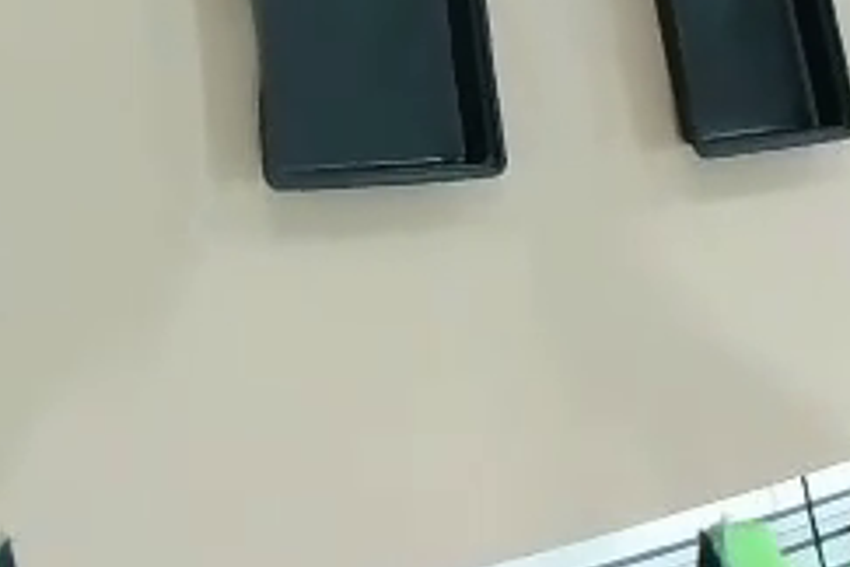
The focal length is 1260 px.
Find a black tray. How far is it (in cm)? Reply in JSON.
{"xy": [376, 75], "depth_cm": 70.3}
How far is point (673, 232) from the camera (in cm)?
76.1
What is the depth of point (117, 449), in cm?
62.1
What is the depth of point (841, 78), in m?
0.80
